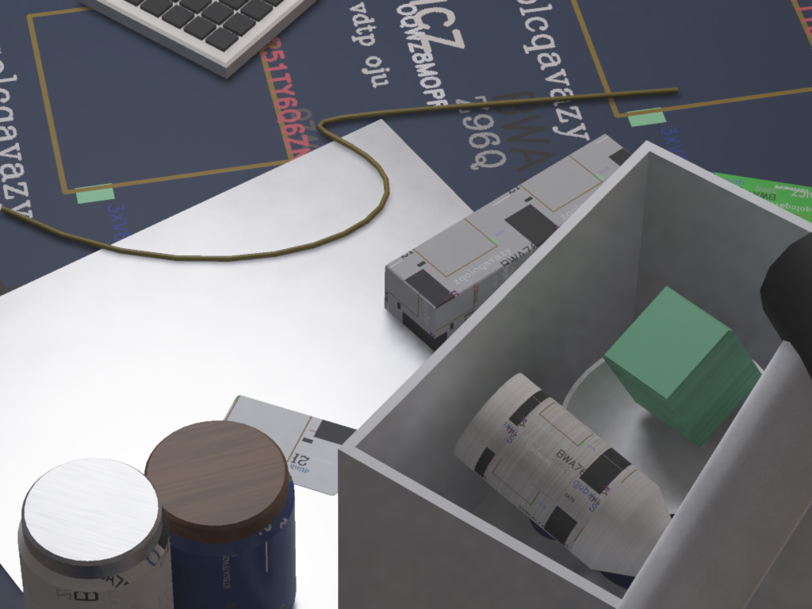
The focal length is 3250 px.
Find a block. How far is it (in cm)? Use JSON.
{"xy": [683, 366], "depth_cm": 179.5}
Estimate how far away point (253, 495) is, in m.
1.798
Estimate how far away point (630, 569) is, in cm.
175.7
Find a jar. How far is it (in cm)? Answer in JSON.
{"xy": [227, 516], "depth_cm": 178.7}
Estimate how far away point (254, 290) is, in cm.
205.7
